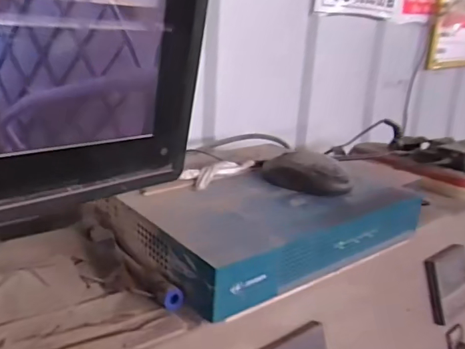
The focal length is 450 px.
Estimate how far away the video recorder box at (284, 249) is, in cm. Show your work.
Edge pixels: (137, 249), (421, 200)
Real size ≈ 26.3 cm
Size in the image = sqrt((421 - 137)^2 + (249 - 200)^2) = 288 px
Distance from the camera = focal length * real size / size in the image = 450 * 26.3 / 288 = 41.1 cm
